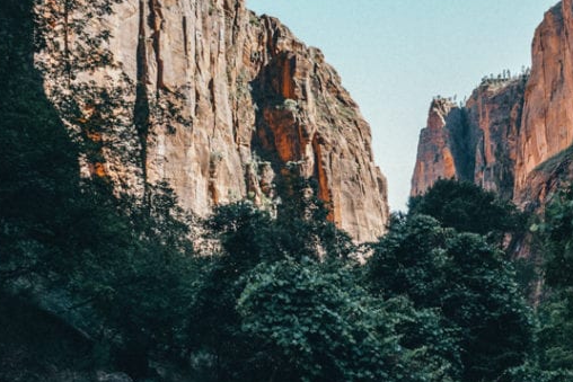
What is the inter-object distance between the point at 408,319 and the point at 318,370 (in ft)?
10.8

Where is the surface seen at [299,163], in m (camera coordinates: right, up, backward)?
(1.93, 3.60, -77.88)

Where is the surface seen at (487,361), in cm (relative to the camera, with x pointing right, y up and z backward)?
(454, -381, -1334)

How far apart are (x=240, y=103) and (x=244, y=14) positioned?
13.4m

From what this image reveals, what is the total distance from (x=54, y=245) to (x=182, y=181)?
35899 millimetres

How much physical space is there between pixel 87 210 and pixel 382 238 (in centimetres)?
684

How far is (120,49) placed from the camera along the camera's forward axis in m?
44.4

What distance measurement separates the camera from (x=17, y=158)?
10.5m

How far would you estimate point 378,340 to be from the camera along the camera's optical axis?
32.6ft

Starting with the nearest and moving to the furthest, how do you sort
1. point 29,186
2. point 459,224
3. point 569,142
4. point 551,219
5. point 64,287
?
point 551,219 → point 29,186 → point 64,287 → point 459,224 → point 569,142

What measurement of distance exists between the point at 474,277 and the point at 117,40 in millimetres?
36611

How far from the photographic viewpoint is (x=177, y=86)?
5141cm

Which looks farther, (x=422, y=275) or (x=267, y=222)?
(x=267, y=222)

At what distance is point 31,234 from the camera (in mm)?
12131

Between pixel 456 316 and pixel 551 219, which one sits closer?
pixel 551 219

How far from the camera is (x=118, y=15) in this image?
43.5 metres

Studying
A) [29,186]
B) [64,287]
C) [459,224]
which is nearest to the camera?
[29,186]

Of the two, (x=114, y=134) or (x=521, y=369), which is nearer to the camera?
(x=521, y=369)

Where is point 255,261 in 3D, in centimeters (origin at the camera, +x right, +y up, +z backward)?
(-102, -256, -2290)

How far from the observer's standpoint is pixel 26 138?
1088cm

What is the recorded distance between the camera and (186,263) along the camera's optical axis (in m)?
27.2

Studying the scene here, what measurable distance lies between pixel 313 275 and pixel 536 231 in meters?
3.79

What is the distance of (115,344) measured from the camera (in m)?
22.5
